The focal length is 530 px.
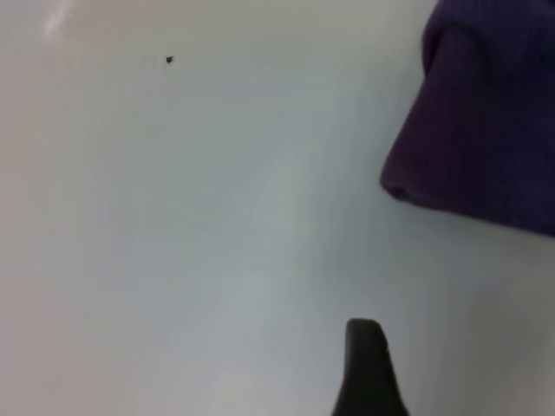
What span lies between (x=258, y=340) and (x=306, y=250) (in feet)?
0.186

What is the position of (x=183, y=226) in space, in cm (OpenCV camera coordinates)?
(-5.0, 0.8, 29.5)

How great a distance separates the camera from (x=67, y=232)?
11.80 inches

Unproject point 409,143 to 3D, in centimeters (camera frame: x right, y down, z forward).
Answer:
(7.0, -3.5, 26.9)

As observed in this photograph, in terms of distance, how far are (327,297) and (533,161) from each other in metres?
0.127

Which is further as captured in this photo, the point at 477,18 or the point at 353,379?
the point at 477,18

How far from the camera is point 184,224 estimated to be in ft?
0.967

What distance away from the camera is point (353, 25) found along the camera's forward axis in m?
0.288

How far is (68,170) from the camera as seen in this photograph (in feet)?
0.983

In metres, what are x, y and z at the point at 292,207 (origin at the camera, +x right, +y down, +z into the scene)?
(0.011, -0.003, 0.290)

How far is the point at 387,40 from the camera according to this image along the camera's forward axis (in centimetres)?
28.6

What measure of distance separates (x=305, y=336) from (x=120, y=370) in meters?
0.106

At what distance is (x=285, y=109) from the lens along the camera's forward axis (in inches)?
11.44

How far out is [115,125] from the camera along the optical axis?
0.976 ft

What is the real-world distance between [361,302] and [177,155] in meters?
0.130

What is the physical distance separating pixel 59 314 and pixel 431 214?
0.214 meters

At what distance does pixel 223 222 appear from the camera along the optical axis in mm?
293

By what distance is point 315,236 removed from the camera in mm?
290

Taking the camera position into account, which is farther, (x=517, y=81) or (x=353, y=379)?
(x=517, y=81)

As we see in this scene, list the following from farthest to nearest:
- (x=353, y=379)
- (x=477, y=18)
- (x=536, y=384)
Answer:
(x=536, y=384) > (x=477, y=18) > (x=353, y=379)

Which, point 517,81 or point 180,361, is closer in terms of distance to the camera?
point 517,81

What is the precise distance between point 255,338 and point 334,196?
9.0 centimetres

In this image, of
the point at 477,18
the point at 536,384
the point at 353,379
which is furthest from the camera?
the point at 536,384
